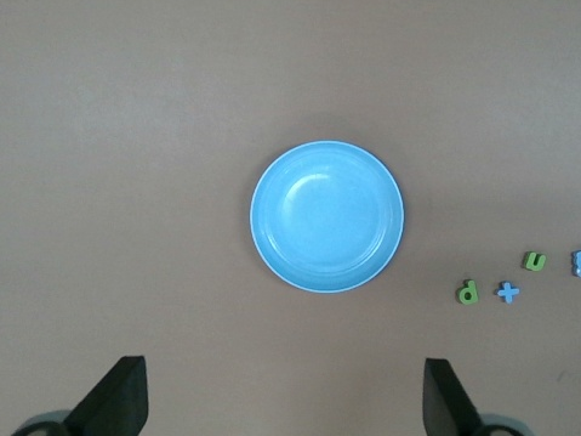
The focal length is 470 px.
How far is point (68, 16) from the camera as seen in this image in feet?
2.005

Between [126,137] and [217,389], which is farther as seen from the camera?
[217,389]

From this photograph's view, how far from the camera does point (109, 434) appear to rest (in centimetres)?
12.8

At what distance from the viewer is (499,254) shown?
2.084ft

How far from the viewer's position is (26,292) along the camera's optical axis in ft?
2.175

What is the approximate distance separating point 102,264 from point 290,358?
290 mm

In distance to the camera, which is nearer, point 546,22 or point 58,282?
point 546,22

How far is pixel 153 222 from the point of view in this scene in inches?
25.37

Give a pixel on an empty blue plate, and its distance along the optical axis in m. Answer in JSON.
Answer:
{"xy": [325, 215], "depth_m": 0.629}

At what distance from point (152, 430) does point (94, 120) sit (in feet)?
1.444

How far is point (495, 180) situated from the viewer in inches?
24.47

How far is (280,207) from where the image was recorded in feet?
2.064

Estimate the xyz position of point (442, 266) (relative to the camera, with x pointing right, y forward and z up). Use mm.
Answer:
(209, 640, -67)

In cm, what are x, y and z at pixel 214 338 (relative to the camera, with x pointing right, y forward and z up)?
(-10.6, 66.4, -16.7)

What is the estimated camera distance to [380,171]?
0.604 m

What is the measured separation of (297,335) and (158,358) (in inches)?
7.81

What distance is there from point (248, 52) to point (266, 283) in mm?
308
